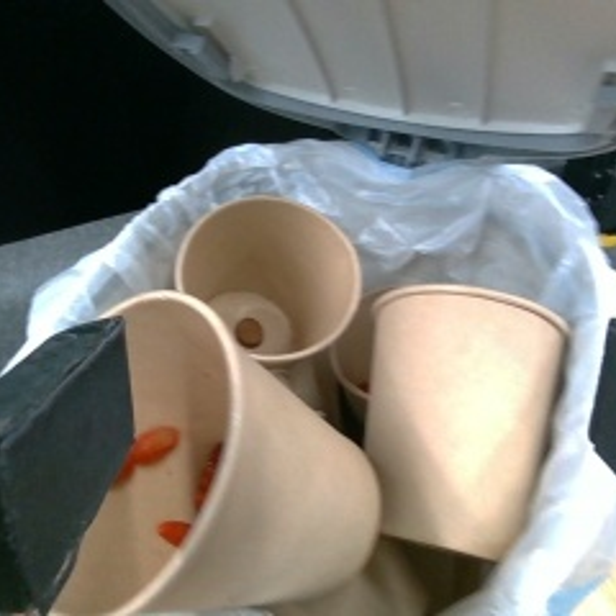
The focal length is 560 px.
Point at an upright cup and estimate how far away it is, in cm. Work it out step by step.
Location: (463, 411)
Opposite edges: (424, 542), (479, 296)
Span in the image = √((479 − 424)² + (542 − 296)²) = 252 px
Physical span ≈ 7.9 cm
Depth = focal length × physical span / span in the image = 560 × 7.9 / 252 = 17.6 cm
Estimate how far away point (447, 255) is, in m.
0.257
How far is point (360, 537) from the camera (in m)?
0.158
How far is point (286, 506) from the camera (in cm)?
12.1
